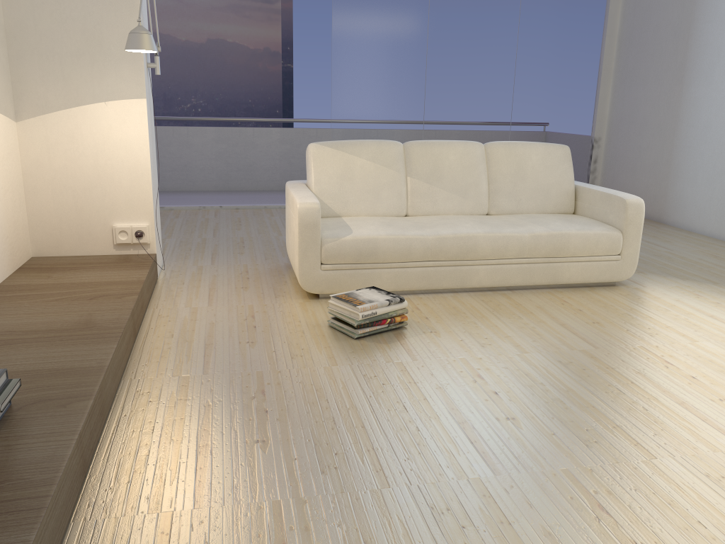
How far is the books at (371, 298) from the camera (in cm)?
314.4
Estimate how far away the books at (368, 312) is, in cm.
315.6
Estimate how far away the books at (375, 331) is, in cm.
318.2
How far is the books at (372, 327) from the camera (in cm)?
317.4
